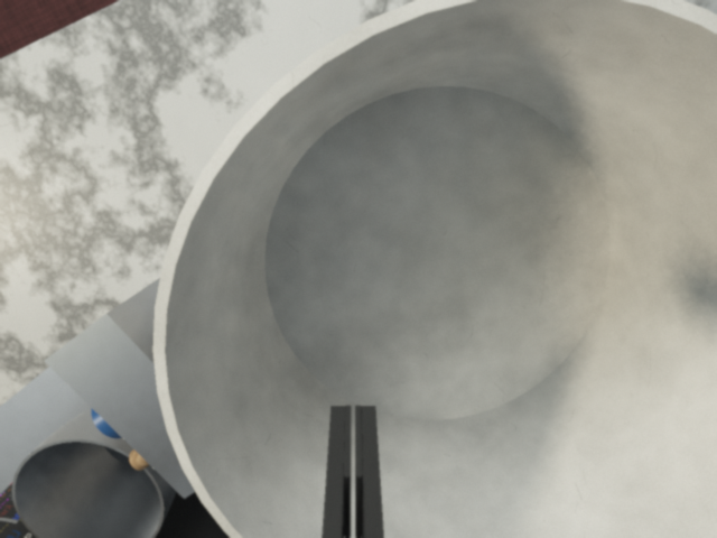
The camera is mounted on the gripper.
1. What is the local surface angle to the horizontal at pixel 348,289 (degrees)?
0
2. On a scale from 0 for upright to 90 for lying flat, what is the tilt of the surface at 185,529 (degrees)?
0
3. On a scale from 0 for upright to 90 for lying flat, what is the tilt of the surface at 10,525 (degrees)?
0
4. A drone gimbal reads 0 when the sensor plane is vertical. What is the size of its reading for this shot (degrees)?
74
